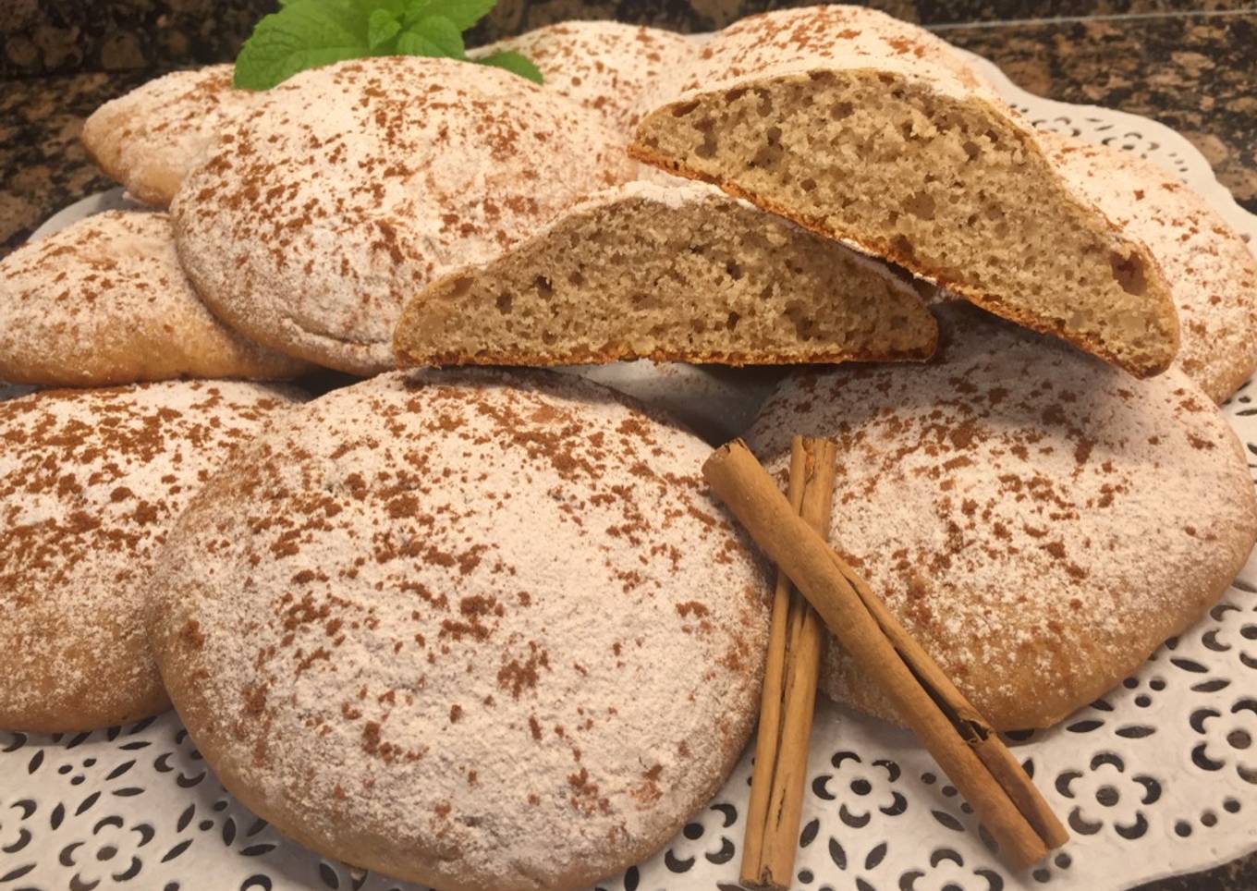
Input: Is the round cookie at [374, 196] out past 0.5 metres from the camera?
Output: nope
Input: Does the cinnamon stick at [876, 651] appear closer to the camera than pixel [415, 101] in this picture?
Output: yep
Input: Is the gap between the camera and pixel [973, 469] smaller than 0.4 metres?
Output: yep
Input: I want to know how far the halved cookie at [665, 292] is from the cinnamon stick at [876, 651]. Give it in m.
Output: approximately 0.067 metres
Input: need distance pixel [484, 338] to the round cookie at [374, 196]
Give it in m.
Output: approximately 0.040 metres
Input: Measure pixel [415, 101] to pixel [965, 169], straight line. Give it in m.
Output: approximately 0.109 metres
Input: Let me know the depth of the halved cookie at [665, 292]. Give it in m.
Output: approximately 0.253 metres
